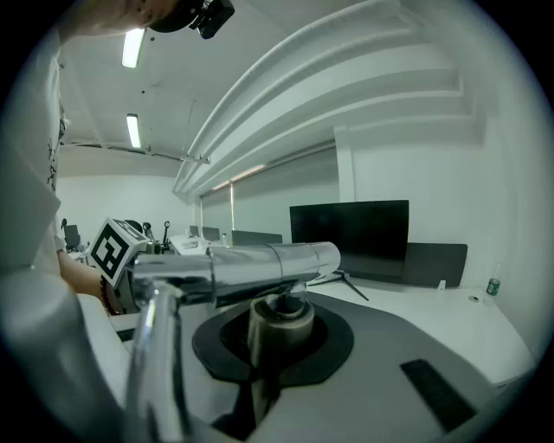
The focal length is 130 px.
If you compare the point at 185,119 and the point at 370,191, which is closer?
the point at 370,191

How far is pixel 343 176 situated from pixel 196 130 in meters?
3.116

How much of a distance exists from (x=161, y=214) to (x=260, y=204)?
3.352 metres

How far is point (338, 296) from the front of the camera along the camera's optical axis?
55.7 cm

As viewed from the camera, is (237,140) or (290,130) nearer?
(290,130)

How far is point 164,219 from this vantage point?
300.9 cm

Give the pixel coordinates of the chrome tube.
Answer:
[260, 266]

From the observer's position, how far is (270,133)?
1.172 m

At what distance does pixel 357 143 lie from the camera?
0.699m

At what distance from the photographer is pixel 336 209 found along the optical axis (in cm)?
61.0

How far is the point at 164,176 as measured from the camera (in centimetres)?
304.6

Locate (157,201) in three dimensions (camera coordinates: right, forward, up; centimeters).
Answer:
(-341.0, 292.5, 57.3)

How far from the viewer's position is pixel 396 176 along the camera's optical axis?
22.41 inches

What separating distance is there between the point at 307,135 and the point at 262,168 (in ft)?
2.439

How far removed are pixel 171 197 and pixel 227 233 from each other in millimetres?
2517

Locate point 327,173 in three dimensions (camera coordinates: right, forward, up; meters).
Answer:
(0.422, 1.033, 0.406)

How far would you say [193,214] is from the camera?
10.446ft

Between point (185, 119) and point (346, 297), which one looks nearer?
point (346, 297)
